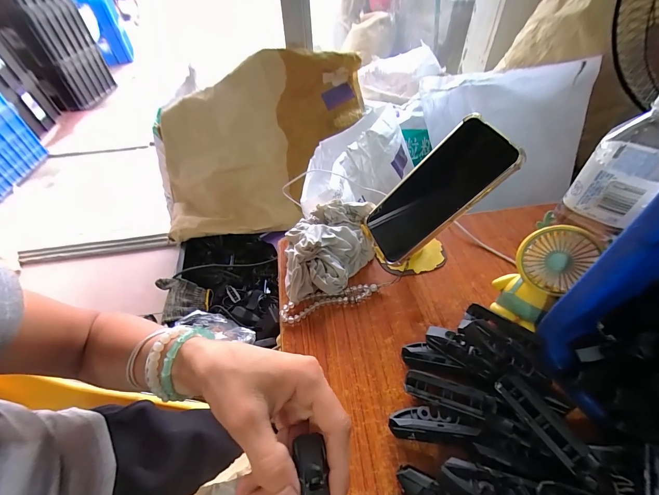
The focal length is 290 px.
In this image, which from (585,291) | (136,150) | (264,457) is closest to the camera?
(264,457)

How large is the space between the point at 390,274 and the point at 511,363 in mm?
159

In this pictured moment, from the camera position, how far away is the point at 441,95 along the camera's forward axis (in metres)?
0.717

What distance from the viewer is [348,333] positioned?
31.7 cm

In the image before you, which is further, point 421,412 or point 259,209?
point 259,209

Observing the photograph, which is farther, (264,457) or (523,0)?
(523,0)

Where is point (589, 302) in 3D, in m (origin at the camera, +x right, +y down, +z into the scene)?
(0.207, 0.044, 0.234)

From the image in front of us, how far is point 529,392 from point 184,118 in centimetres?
98.4

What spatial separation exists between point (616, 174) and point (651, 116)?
49 millimetres

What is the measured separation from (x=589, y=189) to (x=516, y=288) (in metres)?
0.110

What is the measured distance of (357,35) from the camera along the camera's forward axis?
6.687 ft

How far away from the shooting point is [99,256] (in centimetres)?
125.6

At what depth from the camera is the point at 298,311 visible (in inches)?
13.13

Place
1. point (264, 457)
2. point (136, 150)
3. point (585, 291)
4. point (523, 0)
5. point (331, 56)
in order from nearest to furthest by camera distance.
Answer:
point (264, 457), point (585, 291), point (331, 56), point (523, 0), point (136, 150)

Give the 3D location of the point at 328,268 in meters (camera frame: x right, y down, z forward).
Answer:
(-0.001, 0.024, 0.337)

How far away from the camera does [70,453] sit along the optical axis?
0.895 ft

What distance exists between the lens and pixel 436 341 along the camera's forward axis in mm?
271

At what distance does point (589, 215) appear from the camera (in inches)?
11.02

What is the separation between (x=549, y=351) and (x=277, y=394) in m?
0.251

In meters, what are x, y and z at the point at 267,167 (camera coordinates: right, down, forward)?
(-0.184, -0.237, 0.871)

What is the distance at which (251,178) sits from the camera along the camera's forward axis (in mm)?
855

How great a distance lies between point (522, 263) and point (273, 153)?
29.49 inches

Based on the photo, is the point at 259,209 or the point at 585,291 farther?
the point at 259,209
